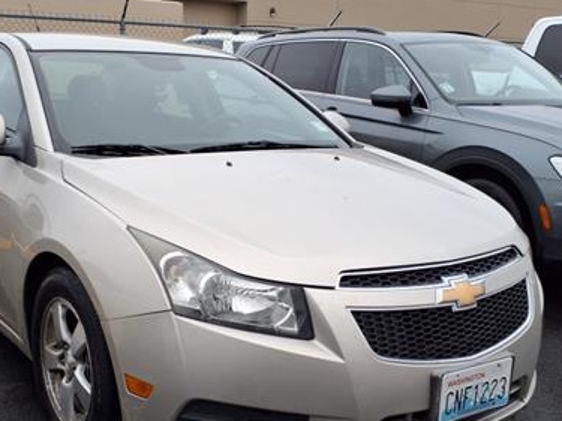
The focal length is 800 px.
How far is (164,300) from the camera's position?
244 centimetres

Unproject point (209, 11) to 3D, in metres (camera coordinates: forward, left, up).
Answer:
(25.82, 2.32, 6.33)

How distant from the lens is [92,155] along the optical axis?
320 cm

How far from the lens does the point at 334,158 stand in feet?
12.1

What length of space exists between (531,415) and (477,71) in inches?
129

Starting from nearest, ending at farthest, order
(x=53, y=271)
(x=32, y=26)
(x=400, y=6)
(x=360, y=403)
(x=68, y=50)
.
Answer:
1. (x=360, y=403)
2. (x=53, y=271)
3. (x=68, y=50)
4. (x=32, y=26)
5. (x=400, y=6)

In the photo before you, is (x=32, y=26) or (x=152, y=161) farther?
(x=32, y=26)

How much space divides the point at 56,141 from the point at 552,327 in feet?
10.3

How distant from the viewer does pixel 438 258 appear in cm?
268

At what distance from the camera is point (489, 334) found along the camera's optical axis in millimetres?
2766

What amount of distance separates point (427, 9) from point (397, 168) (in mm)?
27343

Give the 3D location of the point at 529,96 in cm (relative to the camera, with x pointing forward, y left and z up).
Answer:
(614, -183, 84)

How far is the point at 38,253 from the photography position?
3007 millimetres

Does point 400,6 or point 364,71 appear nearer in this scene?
point 364,71

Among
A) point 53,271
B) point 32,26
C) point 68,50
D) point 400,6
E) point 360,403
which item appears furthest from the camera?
point 400,6

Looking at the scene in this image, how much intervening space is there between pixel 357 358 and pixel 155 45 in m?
2.39

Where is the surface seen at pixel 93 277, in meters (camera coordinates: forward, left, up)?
(2.65, 0.63, -0.23)

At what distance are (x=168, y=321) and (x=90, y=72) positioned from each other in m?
1.70

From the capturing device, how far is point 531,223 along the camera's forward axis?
16.5 ft

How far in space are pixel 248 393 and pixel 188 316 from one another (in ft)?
0.97

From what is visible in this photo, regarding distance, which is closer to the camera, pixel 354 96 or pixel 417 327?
pixel 417 327

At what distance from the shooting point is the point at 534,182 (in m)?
5.00

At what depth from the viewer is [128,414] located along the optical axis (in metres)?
2.56
